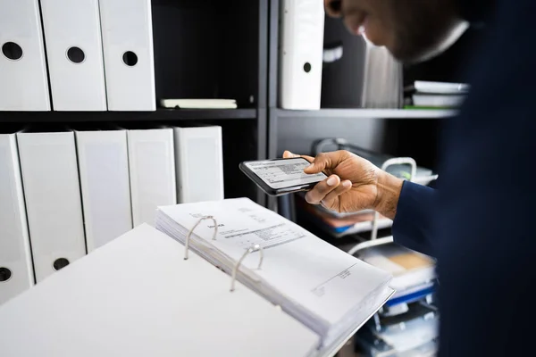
Question: Can you estimate how wide the white binder @ [51, 200] actually is?
Answer: 3.3 inches

Question: What's the depth to the white paper @ [286, 256]?
Answer: 21.3 inches

Question: Nearer to camera: the metal binder ring @ [242, 259], or the smartphone @ [281, 175]?
Answer: The metal binder ring

